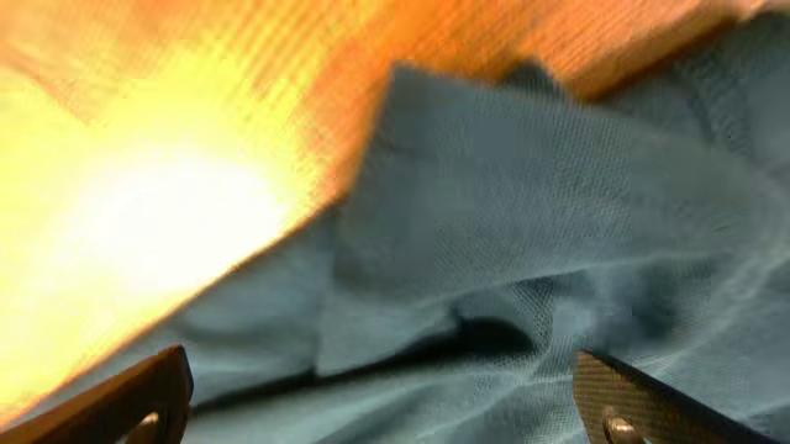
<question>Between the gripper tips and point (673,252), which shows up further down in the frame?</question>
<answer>the gripper tips</answer>
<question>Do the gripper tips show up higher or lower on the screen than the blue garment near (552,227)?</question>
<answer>lower</answer>
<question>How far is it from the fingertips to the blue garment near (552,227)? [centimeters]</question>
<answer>6.2</answer>
